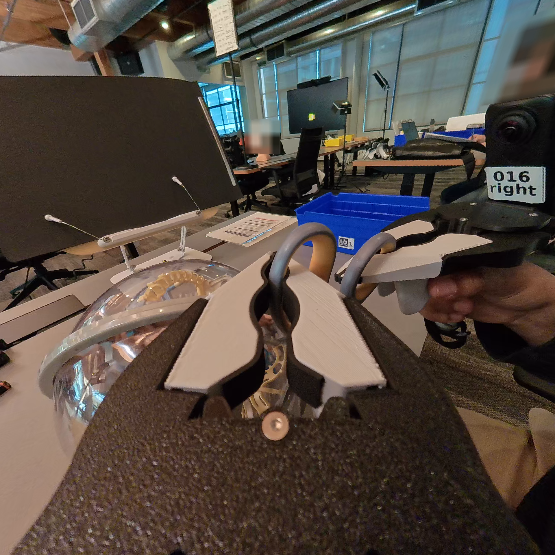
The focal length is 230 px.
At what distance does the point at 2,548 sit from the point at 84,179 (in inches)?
19.41

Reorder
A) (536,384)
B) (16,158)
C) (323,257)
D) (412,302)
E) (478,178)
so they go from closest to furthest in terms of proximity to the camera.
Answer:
(323,257), (412,302), (536,384), (16,158), (478,178)

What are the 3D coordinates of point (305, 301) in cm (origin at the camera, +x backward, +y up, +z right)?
(-9.4, -1.0, 1.1)

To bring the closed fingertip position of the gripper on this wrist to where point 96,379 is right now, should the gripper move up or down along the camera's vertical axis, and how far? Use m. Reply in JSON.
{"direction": "down", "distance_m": 0.080}

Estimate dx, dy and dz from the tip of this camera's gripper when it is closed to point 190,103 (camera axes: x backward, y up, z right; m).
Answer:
(-0.395, 0.396, -0.206)

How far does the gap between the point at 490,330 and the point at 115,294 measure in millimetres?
351

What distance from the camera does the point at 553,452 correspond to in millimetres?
273

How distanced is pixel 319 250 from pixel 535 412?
18.40 inches

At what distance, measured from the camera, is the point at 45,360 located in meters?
0.146

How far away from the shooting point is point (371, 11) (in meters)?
4.872

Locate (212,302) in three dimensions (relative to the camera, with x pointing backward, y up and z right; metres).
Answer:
(-0.094, -0.010, -0.026)

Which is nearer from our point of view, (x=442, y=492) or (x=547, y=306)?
(x=442, y=492)

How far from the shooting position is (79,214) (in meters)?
0.427

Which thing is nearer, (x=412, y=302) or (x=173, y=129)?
(x=412, y=302)

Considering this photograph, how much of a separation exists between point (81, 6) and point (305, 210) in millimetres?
5458

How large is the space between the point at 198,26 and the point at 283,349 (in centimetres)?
746.3

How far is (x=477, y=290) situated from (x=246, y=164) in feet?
8.977

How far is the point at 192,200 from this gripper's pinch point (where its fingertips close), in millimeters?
467

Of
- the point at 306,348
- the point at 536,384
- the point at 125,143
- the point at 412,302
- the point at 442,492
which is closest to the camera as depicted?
the point at 442,492

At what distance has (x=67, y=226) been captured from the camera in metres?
0.418

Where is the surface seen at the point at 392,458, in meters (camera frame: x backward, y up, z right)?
(-0.047, -0.037, 0.023)

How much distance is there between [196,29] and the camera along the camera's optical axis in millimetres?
4973

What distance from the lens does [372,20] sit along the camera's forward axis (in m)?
4.933

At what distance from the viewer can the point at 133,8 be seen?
3200 mm

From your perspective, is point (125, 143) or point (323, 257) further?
point (125, 143)

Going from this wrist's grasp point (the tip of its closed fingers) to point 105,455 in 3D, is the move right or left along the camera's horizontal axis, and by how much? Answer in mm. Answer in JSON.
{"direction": "left", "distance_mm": 37}

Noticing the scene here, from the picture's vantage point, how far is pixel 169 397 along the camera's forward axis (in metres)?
0.061
